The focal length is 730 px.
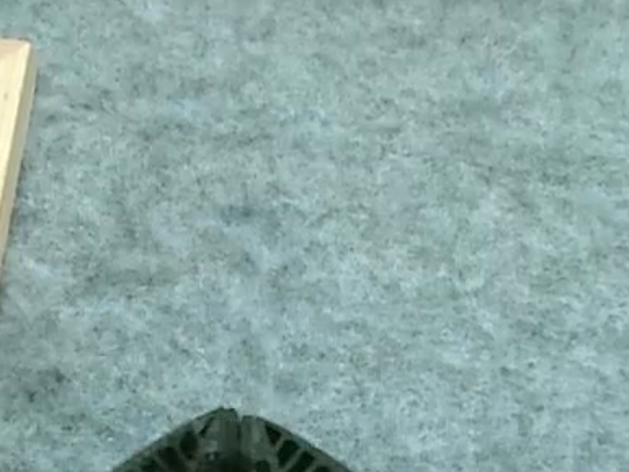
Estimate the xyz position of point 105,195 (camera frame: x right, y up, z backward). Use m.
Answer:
(-0.050, 0.010, -0.177)

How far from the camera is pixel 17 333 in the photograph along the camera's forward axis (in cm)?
16.1

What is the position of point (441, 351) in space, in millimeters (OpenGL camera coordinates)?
(29, -27, -170)

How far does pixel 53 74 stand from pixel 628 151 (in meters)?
0.150

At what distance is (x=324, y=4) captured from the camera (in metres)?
0.208

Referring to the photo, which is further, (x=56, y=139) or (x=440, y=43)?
(x=440, y=43)

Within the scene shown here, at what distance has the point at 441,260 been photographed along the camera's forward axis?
0.179 meters

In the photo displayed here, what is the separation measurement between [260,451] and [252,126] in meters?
0.100

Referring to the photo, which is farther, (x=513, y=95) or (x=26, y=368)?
(x=513, y=95)

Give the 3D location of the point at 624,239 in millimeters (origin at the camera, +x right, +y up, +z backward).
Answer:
(77, -1, -187)

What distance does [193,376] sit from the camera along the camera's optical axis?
161mm

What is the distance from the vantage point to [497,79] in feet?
0.667

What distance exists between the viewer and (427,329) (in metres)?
0.172

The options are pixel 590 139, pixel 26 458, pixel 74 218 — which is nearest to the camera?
pixel 26 458

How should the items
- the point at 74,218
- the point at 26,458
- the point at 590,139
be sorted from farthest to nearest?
1. the point at 590,139
2. the point at 74,218
3. the point at 26,458

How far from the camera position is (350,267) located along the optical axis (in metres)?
0.176

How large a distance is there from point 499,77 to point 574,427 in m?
0.094

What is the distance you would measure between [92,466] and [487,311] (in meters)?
0.096

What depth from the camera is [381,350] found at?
16.8 centimetres

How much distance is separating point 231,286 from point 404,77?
7.5 cm

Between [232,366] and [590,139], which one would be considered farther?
[590,139]

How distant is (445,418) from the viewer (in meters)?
0.163

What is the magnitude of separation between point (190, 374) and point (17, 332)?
40mm
